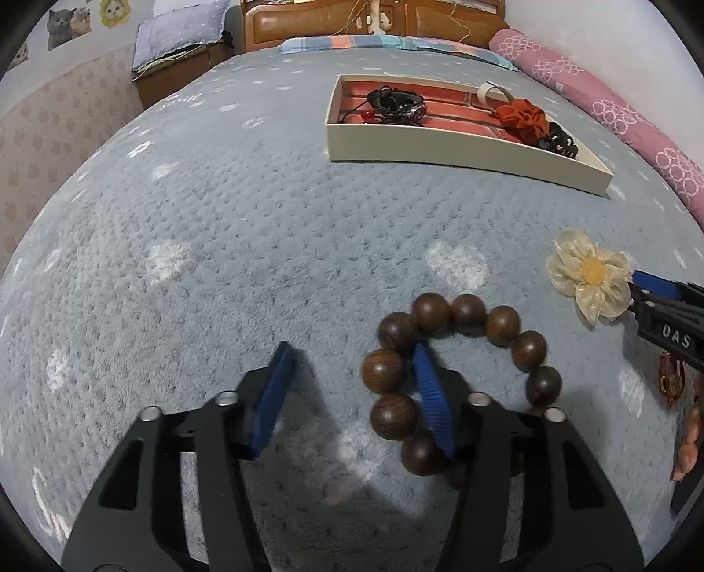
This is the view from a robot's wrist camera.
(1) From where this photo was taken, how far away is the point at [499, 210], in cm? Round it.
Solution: 18 centimetres
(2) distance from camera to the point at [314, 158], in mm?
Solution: 222 millimetres
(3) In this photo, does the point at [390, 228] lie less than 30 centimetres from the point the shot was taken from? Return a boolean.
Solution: true
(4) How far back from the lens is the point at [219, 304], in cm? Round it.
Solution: 13 centimetres
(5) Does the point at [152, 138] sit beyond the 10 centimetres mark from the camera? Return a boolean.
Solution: true
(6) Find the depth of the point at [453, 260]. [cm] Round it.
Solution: 15 centimetres
